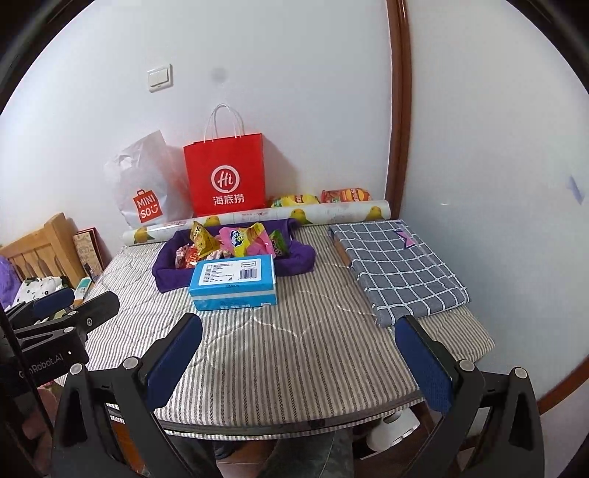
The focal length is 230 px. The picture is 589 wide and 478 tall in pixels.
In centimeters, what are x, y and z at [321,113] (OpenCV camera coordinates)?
(7.3, -44.2, 63.5)

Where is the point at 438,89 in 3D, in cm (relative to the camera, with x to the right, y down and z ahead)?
(40.0, -46.0, 43.3)

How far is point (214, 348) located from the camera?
320mm

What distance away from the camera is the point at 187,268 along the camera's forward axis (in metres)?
0.44

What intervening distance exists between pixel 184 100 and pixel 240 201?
15.64 inches

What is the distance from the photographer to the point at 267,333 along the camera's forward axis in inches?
13.75

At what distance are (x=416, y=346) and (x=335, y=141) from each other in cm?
74.2

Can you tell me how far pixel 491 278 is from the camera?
39.2cm

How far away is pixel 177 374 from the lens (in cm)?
7.7

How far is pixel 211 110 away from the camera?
57.1cm

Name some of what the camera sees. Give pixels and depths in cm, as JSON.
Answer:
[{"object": "purple cloth basket", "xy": [166, 275], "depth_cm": 43.0}, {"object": "blue tissue box", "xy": [233, 281], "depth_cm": 37.5}, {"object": "folded grey checked cloth", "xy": [398, 268], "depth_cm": 45.2}]

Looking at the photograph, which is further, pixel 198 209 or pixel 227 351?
pixel 198 209

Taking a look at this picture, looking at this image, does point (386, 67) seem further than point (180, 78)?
Yes

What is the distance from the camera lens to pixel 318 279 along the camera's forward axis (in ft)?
1.54

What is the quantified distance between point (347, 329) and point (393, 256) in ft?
0.75

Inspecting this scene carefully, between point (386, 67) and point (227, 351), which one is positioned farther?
point (386, 67)

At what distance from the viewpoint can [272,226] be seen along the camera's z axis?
0.63 m

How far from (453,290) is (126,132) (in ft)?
3.43
